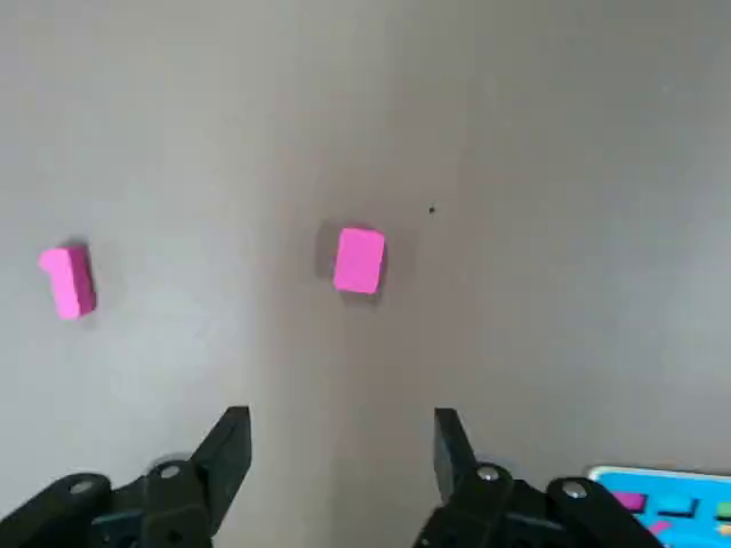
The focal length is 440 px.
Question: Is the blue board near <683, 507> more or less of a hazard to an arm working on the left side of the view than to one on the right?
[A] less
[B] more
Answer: [A] less

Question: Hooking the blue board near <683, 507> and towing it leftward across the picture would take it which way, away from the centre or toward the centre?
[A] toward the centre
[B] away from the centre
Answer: [A] toward the centre

